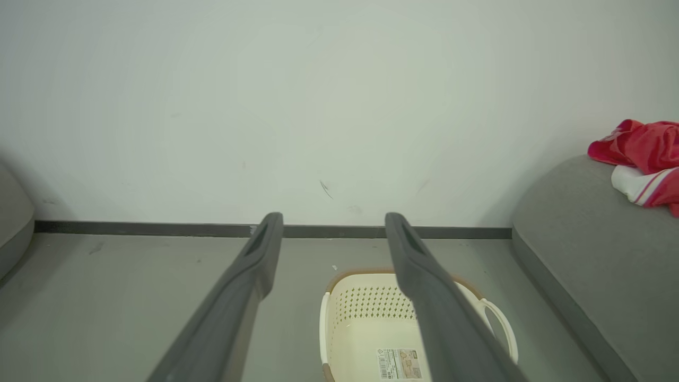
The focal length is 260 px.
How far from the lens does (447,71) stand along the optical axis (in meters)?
0.518

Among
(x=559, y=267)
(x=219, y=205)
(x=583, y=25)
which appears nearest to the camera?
(x=583, y=25)

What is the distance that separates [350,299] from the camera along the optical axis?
517 mm

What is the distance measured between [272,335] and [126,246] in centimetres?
47.5

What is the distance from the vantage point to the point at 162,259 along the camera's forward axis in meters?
0.657

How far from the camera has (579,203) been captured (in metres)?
0.514

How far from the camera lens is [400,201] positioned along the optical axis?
710 mm

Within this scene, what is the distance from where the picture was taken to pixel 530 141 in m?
0.617

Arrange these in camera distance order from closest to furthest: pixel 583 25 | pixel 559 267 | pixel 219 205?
pixel 583 25
pixel 559 267
pixel 219 205

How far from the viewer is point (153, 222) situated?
2.322 ft

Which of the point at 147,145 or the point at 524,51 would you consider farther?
the point at 147,145

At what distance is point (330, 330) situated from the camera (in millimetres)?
451

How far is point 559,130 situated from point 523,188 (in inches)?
6.66

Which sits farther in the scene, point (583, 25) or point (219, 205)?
point (219, 205)

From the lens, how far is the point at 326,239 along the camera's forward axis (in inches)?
29.68

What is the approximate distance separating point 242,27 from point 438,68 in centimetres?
37.6

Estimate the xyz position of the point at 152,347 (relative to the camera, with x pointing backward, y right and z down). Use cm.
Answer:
(-48.8, -35.7, 31.2)

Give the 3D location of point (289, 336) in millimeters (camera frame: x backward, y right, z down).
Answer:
(-526, -100, 305)

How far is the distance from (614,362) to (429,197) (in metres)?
0.465

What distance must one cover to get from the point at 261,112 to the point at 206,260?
403mm

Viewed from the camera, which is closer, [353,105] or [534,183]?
[353,105]

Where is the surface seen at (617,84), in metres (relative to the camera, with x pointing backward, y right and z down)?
(-0.540, 0.606, -0.218)

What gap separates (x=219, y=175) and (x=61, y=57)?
0.366 meters
